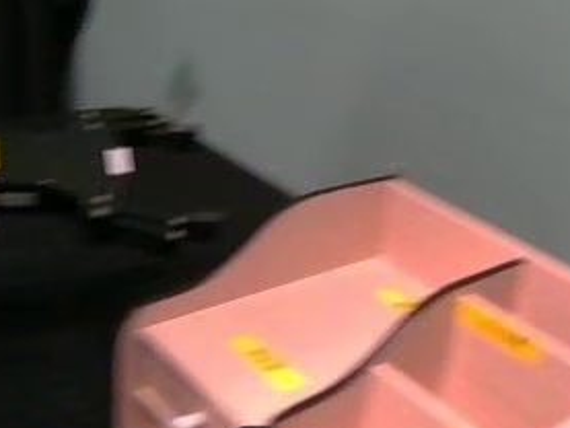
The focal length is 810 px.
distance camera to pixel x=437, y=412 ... 35.2 cm
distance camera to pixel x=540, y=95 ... 57.2 cm
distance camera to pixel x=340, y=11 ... 72.3 cm
